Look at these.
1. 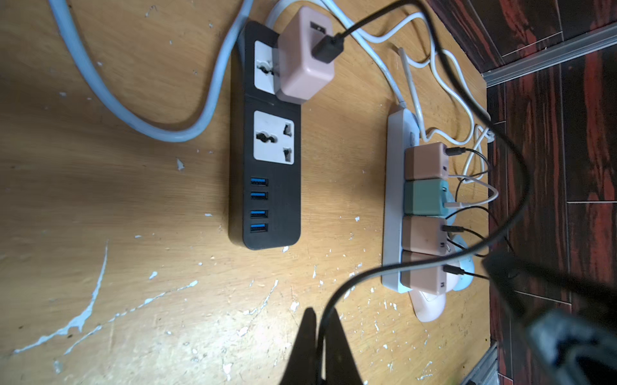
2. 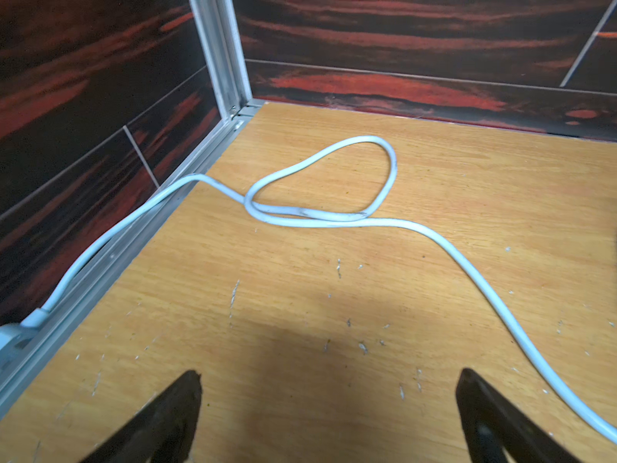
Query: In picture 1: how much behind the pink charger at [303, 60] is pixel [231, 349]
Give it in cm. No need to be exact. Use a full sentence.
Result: Pixel [231, 349] is farther from the camera than the pink charger at [303, 60] by 4 cm.
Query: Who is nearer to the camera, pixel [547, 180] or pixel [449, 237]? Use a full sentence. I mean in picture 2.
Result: Comparing how far pixel [547, 180] and pixel [449, 237] are from the camera, the nearer is pixel [449, 237].
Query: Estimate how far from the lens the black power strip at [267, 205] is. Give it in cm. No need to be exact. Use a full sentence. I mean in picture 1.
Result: Seen from the camera, the black power strip at [267, 205] lies at a depth of 16 cm.
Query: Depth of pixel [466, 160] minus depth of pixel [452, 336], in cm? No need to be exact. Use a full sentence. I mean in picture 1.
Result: The distance from the camera to pixel [466, 160] exceeds that to pixel [452, 336] by 7 cm.
